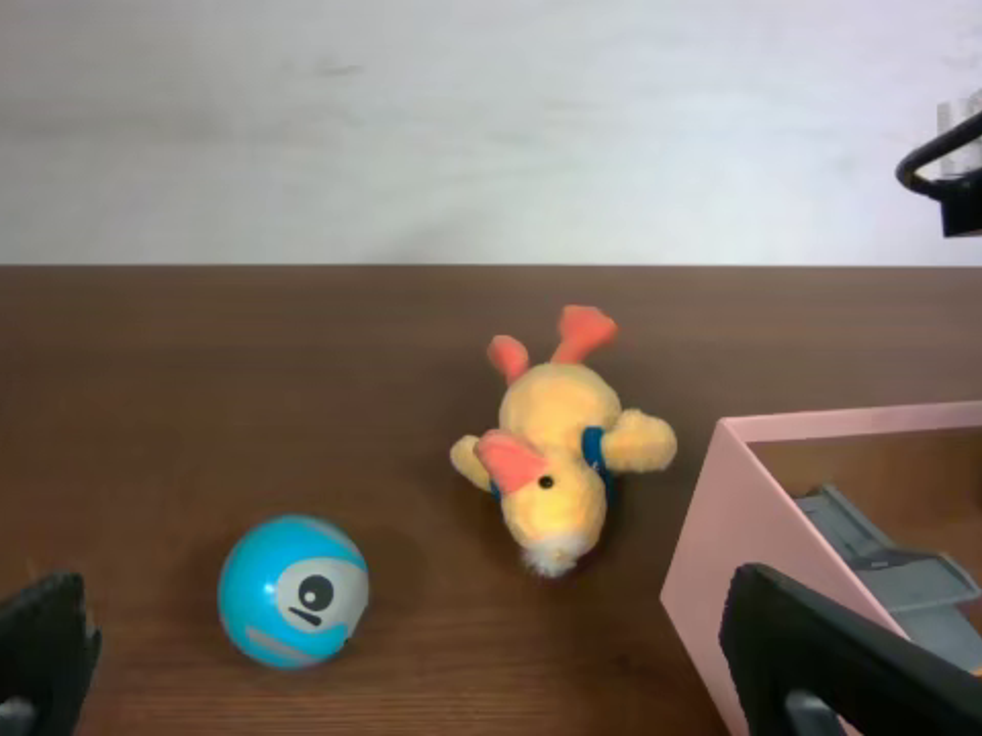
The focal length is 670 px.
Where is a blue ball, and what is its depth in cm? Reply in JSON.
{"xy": [293, 583], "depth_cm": 24.0}
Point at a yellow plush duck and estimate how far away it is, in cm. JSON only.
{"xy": [565, 440], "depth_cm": 32.7}
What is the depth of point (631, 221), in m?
0.612
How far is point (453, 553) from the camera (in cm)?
32.4
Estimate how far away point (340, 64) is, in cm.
53.1
